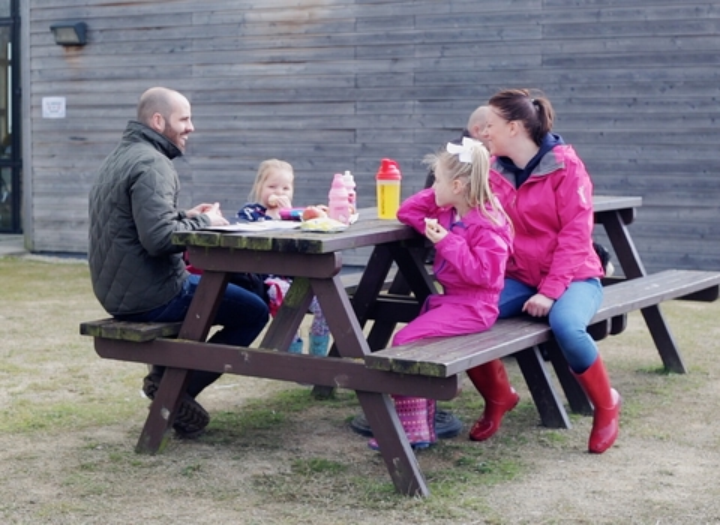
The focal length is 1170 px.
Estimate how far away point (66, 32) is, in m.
12.16
